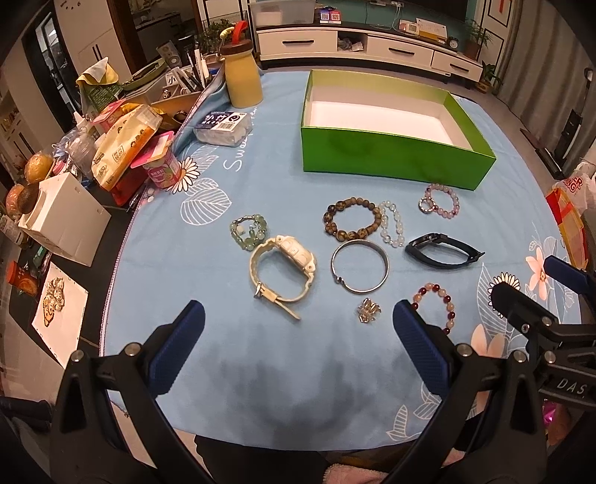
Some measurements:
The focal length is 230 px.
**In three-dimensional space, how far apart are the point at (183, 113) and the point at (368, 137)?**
The direct distance between the point at (183, 113) and the point at (368, 137) works out to 36.8 cm.

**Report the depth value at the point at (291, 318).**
The depth of the point at (291, 318) is 21.0 cm.

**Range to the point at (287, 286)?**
The z-distance from the camera to the point at (287, 286) is 22.6 cm.

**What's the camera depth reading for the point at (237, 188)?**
Seen from the camera, the point at (237, 188) lies at a depth of 29.3 cm.

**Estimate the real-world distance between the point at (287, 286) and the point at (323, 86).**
distance from the point at (287, 286) to the point at (323, 86) is roughly 35.8 cm

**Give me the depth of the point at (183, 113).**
From the lens, the point at (183, 113) is about 37.3 cm away.

